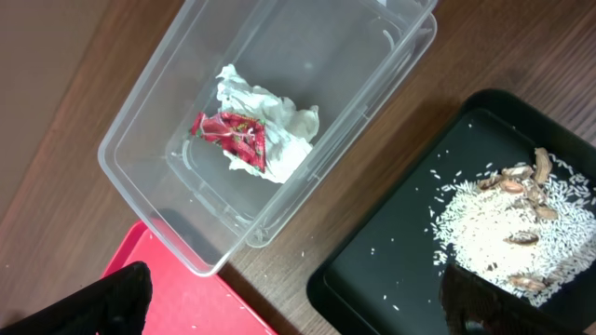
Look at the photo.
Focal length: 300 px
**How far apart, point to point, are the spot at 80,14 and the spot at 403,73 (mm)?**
483 mm.

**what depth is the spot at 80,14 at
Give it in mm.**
457 mm.

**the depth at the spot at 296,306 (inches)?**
14.0 in.

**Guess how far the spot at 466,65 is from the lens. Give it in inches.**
11.6 in.

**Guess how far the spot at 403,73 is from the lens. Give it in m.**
0.311 m.

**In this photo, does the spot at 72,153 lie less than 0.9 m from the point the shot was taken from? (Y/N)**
Y.

